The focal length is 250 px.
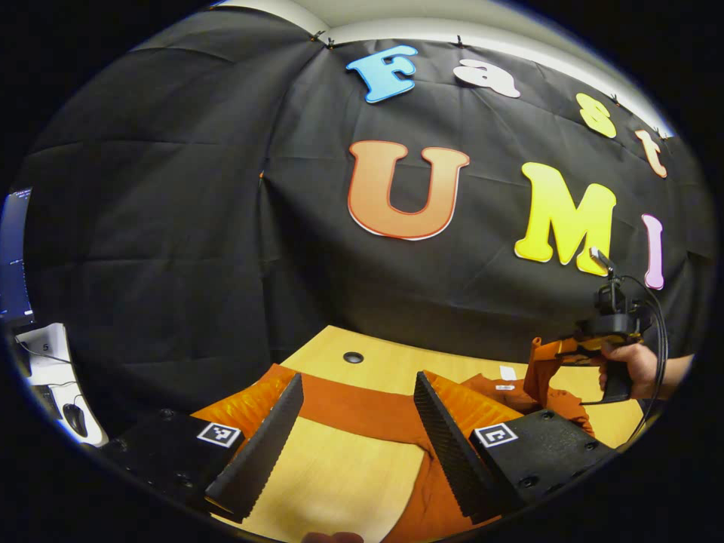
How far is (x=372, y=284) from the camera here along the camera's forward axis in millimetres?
646

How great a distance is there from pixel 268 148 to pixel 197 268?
460mm

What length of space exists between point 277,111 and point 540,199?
84.1 cm

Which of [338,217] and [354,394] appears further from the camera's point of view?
[338,217]

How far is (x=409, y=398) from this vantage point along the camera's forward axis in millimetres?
437

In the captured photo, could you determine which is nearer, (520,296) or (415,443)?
(415,443)

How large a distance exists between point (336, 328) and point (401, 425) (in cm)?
42.9

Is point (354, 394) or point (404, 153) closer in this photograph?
point (354, 394)

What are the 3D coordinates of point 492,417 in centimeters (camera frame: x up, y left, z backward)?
(-7.4, -5.8, -7.8)

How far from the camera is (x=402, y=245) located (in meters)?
0.600

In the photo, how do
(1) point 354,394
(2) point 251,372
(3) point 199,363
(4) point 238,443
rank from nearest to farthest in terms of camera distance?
(4) point 238,443, (1) point 354,394, (3) point 199,363, (2) point 251,372

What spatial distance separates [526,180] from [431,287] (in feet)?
1.393

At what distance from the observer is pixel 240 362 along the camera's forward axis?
2.171 ft

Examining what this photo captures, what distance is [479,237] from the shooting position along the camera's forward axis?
21.60 inches

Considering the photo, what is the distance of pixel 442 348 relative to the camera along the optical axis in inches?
25.88

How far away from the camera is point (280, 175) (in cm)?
64.4

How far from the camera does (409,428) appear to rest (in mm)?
351

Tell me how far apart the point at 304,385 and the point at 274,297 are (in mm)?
355

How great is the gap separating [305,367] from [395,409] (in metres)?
0.236

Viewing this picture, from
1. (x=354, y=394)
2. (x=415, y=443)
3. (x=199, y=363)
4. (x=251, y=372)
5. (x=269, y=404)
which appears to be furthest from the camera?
(x=251, y=372)

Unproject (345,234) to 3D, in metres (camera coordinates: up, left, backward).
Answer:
(0.112, 0.045, -0.629)

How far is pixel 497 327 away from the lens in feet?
1.906

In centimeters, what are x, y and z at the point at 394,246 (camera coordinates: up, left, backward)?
(7.1, -8.1, -60.5)
